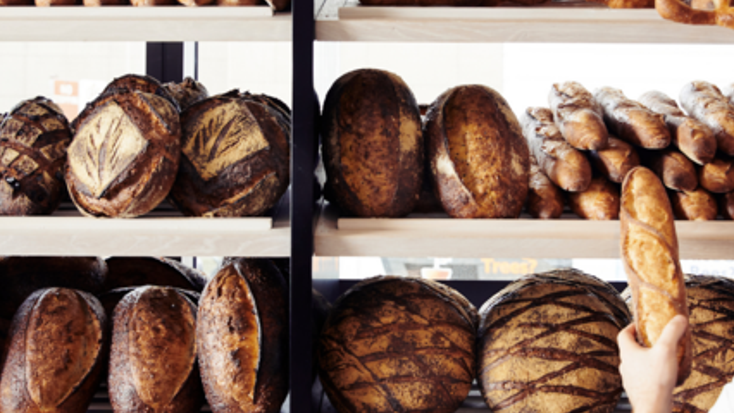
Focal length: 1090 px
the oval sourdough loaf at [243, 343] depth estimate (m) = 1.85
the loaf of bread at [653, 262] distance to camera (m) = 1.61
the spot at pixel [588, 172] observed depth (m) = 1.87
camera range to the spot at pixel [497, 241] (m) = 1.84
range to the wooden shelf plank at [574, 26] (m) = 1.80
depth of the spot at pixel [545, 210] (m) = 1.90
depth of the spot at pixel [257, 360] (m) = 1.84
